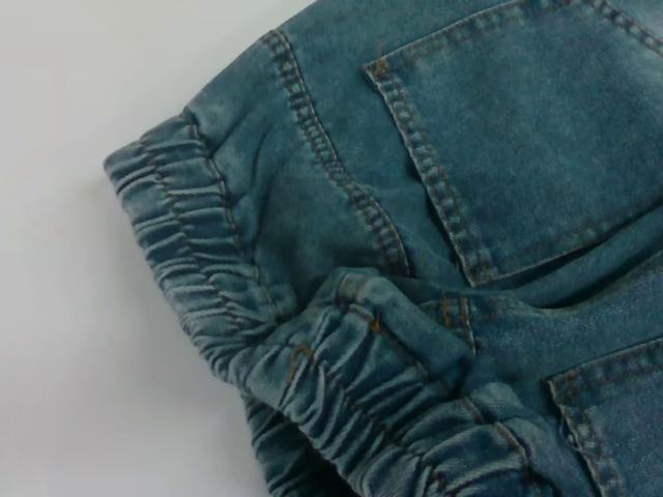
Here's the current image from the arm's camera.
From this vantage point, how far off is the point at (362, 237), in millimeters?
266 mm.
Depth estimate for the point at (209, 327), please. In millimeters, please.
266 mm.
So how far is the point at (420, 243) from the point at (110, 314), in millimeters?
139 mm.
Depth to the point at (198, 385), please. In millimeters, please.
268 mm.
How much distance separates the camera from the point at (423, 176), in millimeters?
283 mm.
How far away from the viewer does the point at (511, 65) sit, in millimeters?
295 mm.
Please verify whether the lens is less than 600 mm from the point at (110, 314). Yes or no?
Yes.
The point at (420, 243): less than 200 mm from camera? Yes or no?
No.
